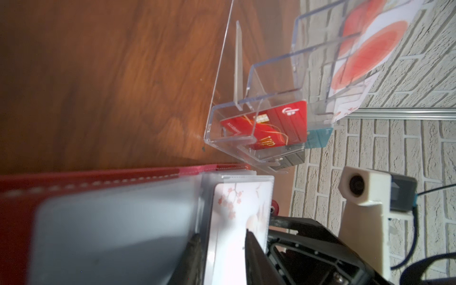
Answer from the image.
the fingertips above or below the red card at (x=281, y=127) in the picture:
Below.
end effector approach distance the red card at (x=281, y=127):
51 millimetres.
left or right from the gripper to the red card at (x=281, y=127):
Right.
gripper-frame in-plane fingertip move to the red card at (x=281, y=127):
44 millimetres to the right, 48 millimetres up.
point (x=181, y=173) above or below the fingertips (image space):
Above.
